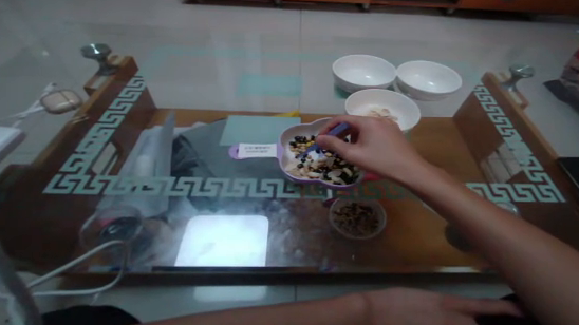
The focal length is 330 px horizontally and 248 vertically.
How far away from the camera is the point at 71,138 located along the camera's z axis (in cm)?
65.7

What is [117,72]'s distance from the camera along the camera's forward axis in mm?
744

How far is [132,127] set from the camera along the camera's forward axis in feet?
2.93

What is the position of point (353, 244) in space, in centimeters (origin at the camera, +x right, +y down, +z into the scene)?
(13.3, 20.8, 73.4)

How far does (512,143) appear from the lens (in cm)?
53.0

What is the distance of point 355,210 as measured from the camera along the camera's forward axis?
799mm

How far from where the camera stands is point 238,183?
1.602 feet

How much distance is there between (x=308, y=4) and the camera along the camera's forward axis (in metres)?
1.59

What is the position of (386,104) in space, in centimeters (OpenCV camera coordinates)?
(16.5, -12.8, 53.3)

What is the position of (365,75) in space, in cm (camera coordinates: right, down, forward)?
(14.2, -21.1, 57.6)

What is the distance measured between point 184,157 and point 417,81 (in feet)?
1.77

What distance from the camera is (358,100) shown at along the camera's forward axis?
0.53m

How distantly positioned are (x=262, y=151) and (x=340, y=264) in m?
0.41

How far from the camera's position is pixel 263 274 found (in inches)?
31.62
